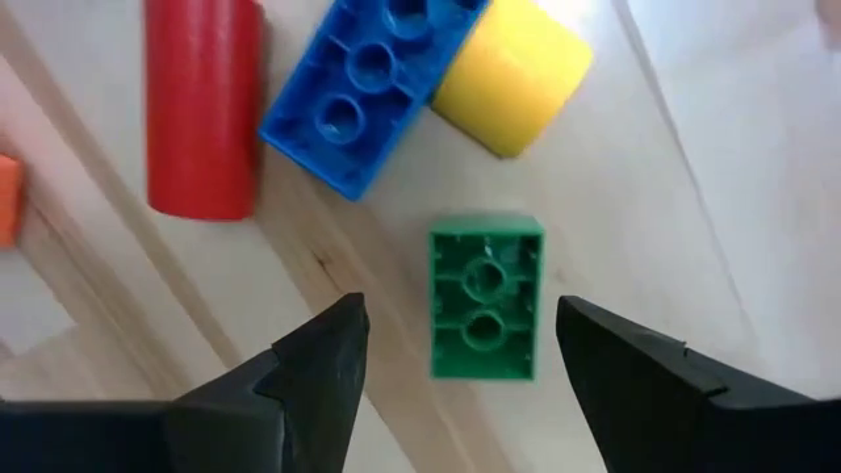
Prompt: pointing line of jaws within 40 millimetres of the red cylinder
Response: No

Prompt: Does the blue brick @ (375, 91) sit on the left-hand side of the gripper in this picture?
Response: Yes

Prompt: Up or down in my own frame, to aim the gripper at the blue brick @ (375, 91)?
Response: Up

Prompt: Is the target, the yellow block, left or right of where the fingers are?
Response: Right

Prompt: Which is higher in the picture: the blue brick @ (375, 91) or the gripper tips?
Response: The blue brick @ (375, 91)

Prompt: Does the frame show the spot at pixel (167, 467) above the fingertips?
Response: No

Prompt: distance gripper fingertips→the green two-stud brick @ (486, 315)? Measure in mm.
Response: 20 millimetres

